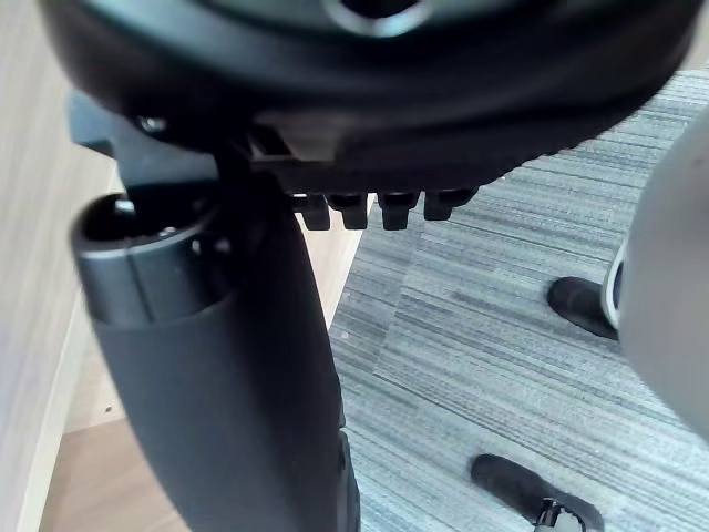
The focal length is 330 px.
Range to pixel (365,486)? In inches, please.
24.6 inches
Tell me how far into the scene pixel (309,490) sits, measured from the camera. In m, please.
0.069 metres
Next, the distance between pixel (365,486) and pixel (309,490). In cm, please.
66.2 centimetres
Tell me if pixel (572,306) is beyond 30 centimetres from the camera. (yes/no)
Yes
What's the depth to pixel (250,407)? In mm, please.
56 millimetres
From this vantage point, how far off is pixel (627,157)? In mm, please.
520 millimetres
